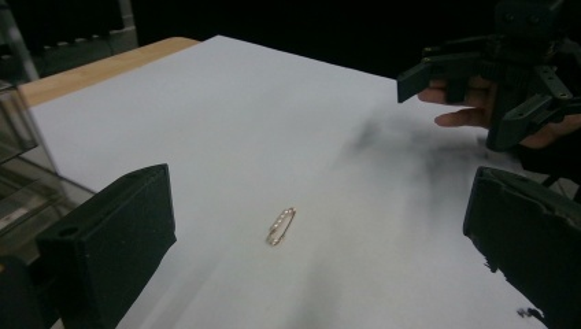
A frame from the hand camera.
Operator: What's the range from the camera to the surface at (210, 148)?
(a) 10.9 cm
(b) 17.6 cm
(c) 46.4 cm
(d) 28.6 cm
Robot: d
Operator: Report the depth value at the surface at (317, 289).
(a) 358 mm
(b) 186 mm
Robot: b
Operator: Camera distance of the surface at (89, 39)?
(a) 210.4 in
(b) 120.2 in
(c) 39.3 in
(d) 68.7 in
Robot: d
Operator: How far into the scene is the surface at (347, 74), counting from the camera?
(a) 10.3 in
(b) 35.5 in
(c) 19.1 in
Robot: c
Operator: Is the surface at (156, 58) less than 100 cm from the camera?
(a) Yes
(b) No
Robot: a
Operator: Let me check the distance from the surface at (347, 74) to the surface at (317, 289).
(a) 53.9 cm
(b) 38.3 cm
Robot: b
